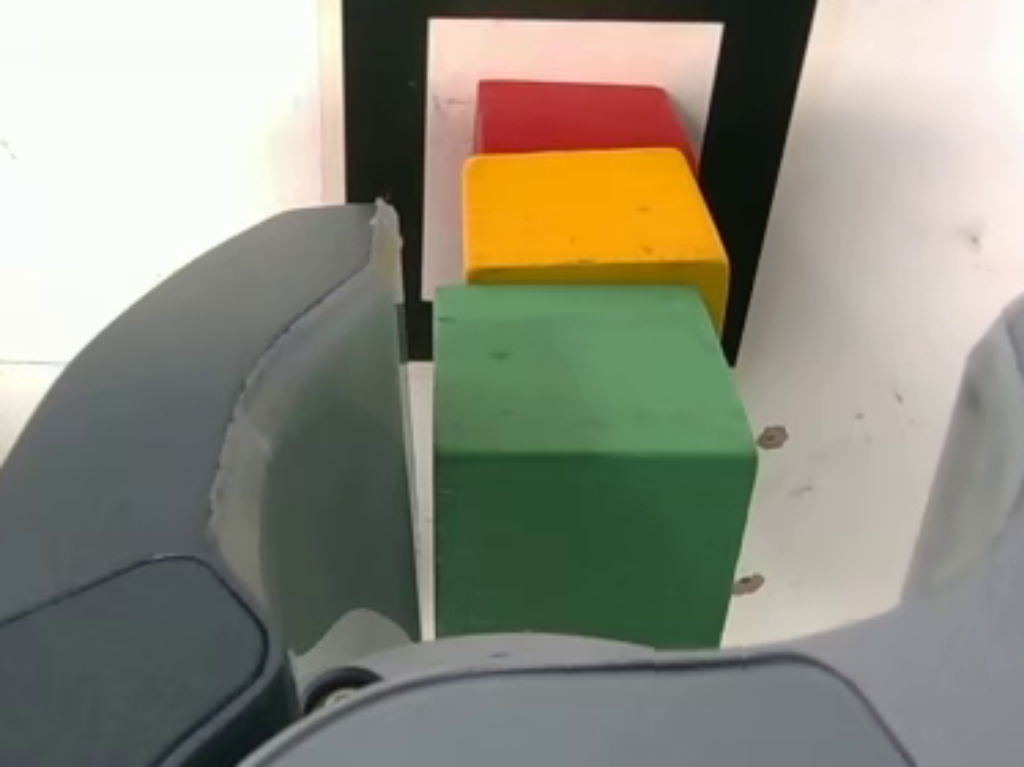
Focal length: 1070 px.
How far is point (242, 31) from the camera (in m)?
0.225
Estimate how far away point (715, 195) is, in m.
0.242
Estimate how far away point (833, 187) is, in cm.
24.0
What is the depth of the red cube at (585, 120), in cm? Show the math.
Real size ≈ 4.2 cm
Edges: (476, 112), (684, 128)
Size in the image = √((684 - 476)² + (128 - 112)²) = 209 px
Distance = focal length × real size / size in the image = 1070 × 4.2 / 209 = 21.5 cm
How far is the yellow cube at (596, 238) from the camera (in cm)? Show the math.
Real size ≈ 4.0 cm
Edges: (464, 238), (718, 238)
Size in the image = 718 - 464 = 254 px
Distance = focal length × real size / size in the image = 1070 × 4.0 / 254 = 16.9 cm
